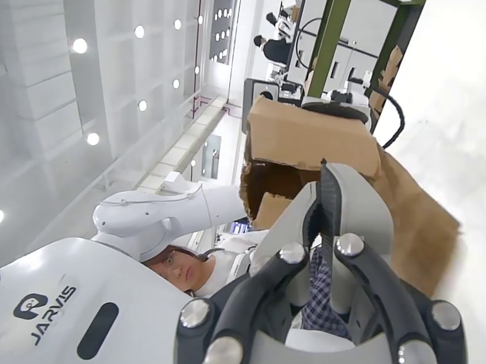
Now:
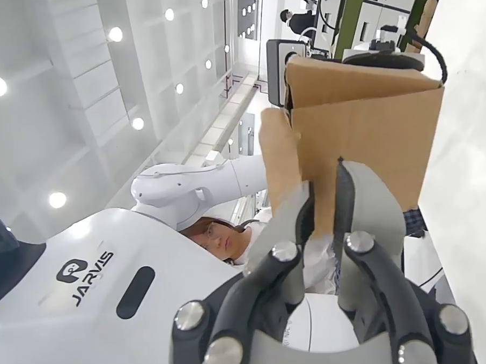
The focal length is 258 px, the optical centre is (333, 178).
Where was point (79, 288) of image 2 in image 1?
[38, 326]
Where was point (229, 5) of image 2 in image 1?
[203, 29]
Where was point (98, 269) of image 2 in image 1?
[59, 305]
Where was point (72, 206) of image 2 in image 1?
[8, 225]
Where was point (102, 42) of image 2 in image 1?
[63, 52]
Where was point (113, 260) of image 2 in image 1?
[75, 296]
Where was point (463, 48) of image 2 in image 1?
[425, 101]
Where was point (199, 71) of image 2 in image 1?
[165, 89]
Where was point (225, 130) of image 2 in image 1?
[188, 151]
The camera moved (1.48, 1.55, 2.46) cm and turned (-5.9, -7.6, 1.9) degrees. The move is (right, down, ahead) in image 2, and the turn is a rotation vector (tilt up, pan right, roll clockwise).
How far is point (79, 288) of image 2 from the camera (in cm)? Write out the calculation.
Match in image 1: (38, 326)
Lens distortion: too large to triangulate
Depth by eye ≈ 27.7 cm
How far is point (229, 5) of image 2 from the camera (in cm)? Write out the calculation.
Match in image 1: (203, 29)
Lens distortion: too large to triangulate
Depth by eye ≈ 581.4 cm
